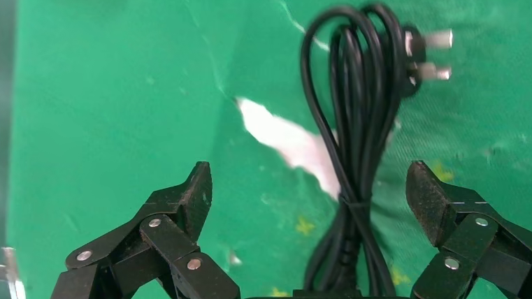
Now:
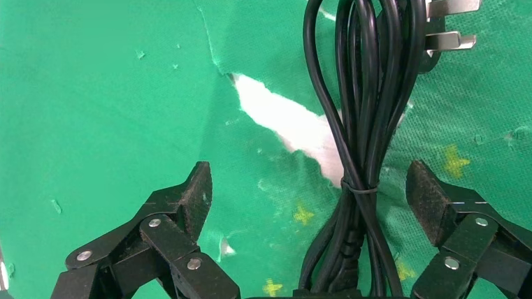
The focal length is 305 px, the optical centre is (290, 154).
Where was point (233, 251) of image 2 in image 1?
[239, 262]
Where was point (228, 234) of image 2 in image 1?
[235, 245]
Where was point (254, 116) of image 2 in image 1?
[257, 136]
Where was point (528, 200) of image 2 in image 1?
[507, 208]
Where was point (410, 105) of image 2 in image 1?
[397, 124]
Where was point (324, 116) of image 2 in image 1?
[319, 134]
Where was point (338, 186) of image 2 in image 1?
[335, 199]
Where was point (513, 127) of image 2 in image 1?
[490, 144]
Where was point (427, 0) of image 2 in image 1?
[407, 37]
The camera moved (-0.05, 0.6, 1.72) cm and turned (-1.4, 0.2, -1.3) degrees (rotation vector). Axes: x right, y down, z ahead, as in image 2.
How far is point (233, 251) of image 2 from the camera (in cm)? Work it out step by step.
In image 1: (239, 262)
Lens distortion: small
With the camera's turn undone = (239, 262) rotated by (1.4, -0.2, 1.3) degrees = (236, 253)
Parallax in x = 236 - 233 = 3 px, too small to triangulate
Depth ≈ 22.9 cm
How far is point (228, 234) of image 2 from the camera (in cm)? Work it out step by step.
In image 1: (235, 245)
Lens distortion: small
With the camera's turn undone = (235, 245) rotated by (1.4, -0.2, 1.3) degrees = (232, 236)
Parallax in x = 232 - 228 = 4 px, too small to triangulate
Depth ≈ 22.7 cm
